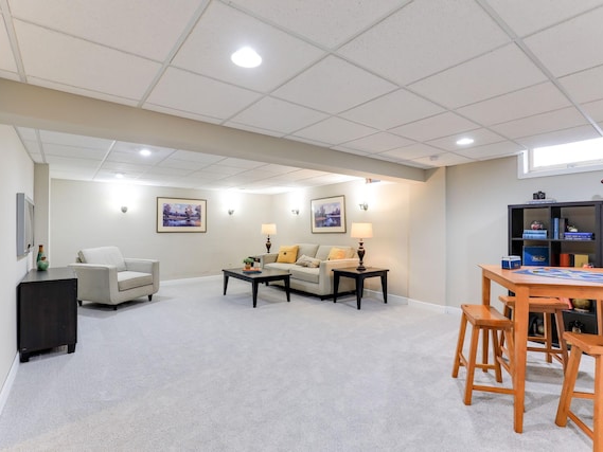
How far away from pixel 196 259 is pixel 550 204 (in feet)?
21.9

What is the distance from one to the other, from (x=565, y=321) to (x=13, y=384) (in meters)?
5.36

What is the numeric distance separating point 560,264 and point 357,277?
8.36ft

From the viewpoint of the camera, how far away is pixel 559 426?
207 cm

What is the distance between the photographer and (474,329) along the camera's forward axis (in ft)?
7.73

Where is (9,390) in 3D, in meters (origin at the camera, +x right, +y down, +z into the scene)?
(-2.24, 1.26, 2.52)

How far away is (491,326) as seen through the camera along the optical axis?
232 cm

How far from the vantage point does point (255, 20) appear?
4.95 ft

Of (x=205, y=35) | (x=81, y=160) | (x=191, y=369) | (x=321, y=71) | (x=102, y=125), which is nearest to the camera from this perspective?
(x=205, y=35)

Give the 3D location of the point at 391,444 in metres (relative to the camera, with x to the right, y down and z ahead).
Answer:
(0.52, 1.27, 1.90)

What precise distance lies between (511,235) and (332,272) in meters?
2.75

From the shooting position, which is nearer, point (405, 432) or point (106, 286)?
point (405, 432)

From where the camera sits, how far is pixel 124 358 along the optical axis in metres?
3.18

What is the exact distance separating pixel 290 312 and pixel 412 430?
2.95m

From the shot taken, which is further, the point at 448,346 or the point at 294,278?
the point at 294,278

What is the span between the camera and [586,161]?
12.0 ft

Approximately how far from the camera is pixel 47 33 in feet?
5.27

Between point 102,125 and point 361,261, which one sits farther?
point 361,261

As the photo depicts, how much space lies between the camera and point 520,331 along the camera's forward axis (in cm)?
205

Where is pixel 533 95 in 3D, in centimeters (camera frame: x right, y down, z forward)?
(166, -93, 232)

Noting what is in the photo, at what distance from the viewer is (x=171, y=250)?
7.31 meters

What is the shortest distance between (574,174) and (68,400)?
5.32m

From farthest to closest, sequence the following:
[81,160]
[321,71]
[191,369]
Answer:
[81,160] → [191,369] → [321,71]
